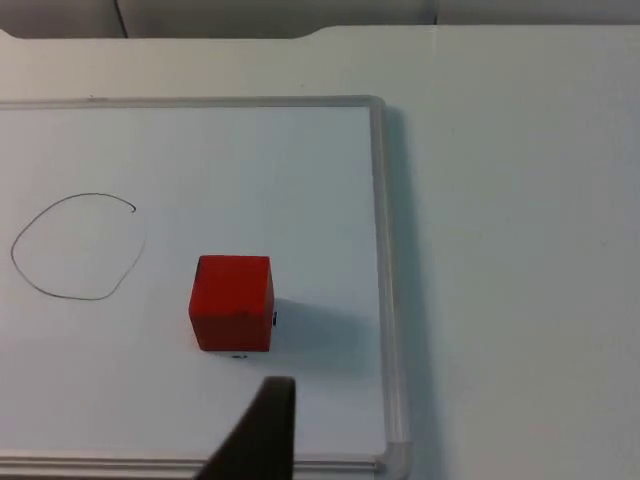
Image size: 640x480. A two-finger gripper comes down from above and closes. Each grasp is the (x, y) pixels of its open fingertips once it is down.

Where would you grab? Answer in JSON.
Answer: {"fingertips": [[183, 308], [287, 310]]}

